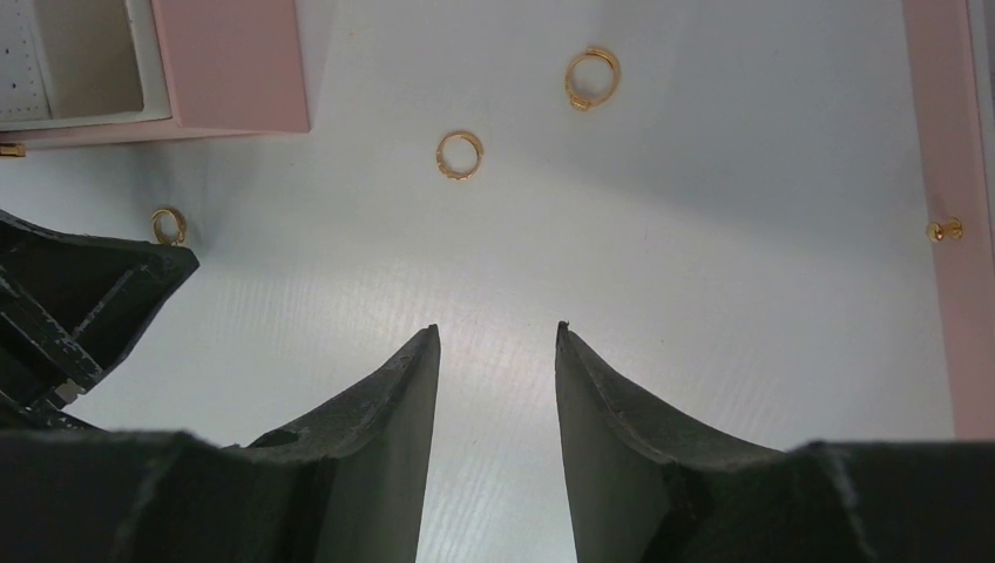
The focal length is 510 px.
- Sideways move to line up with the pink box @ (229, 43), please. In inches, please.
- 4.0in left.
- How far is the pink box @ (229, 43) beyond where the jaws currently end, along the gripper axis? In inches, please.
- 4.4in.
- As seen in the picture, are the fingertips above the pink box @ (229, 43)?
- No.
